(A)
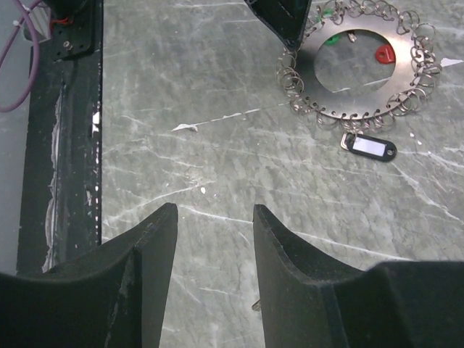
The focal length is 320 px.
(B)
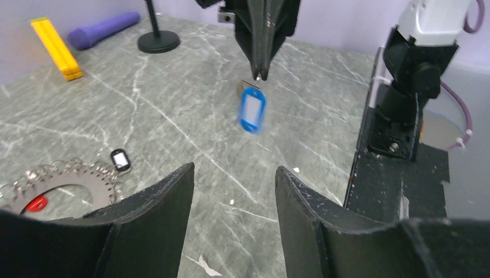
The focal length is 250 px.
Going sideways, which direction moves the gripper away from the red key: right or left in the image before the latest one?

left

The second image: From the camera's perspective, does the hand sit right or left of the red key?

right

